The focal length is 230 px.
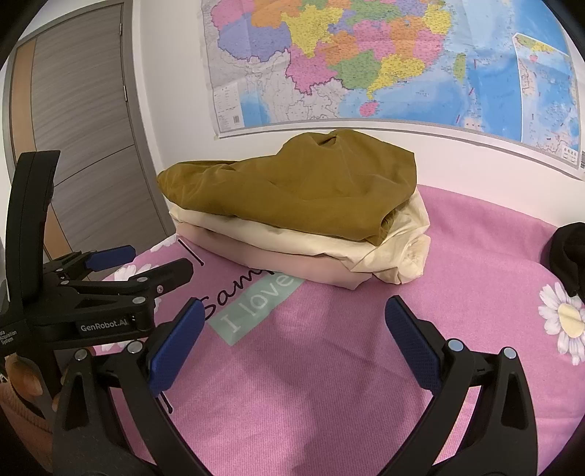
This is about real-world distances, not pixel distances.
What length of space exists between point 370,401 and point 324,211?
0.169 meters

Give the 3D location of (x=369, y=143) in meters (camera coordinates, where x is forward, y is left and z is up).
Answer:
(0.298, -0.113, 0.143)

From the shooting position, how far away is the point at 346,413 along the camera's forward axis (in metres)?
0.124

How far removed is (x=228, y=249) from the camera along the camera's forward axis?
0.999 feet

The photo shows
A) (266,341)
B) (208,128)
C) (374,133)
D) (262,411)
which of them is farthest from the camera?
(208,128)

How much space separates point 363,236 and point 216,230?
0.205m

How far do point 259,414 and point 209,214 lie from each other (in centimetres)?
26.8

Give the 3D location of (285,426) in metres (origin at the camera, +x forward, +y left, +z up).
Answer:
(0.122, 0.005, -0.134)

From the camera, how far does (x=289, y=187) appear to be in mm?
261

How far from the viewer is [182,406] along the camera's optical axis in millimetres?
139

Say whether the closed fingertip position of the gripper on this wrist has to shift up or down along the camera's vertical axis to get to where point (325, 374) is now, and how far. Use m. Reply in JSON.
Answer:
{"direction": "down", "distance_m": 0.071}

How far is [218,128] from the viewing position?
2.096ft

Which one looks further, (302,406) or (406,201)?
(406,201)

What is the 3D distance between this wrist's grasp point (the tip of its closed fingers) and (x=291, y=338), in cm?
8.6

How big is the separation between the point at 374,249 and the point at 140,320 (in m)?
0.200

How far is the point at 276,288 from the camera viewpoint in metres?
0.256

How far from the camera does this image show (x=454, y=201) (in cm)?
29.0

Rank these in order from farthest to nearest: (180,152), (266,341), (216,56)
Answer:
(180,152) > (216,56) > (266,341)

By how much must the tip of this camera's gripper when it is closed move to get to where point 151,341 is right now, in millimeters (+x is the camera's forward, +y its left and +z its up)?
(-62, 55, -2)

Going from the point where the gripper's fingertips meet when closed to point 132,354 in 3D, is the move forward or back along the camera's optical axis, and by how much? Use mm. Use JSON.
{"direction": "back", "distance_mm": 72}

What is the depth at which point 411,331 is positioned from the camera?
8.0 centimetres

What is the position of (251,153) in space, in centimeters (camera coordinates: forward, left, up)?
(59.5, 11.9, 24.4)

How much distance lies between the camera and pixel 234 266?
303mm

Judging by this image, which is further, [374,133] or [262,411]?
[374,133]

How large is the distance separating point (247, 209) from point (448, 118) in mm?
323

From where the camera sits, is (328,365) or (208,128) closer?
(328,365)

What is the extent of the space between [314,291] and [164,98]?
1106 millimetres
